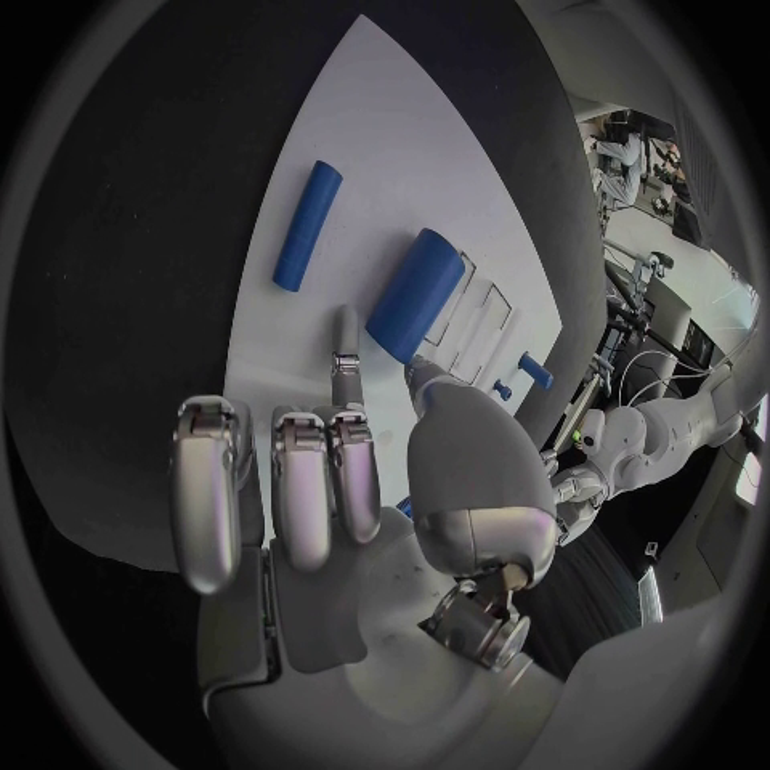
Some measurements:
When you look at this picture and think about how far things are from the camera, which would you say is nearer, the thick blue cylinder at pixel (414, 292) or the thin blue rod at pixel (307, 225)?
the thin blue rod
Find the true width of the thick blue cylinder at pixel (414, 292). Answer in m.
approx. 0.031 meters
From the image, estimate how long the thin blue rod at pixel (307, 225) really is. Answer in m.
approx. 0.051 meters
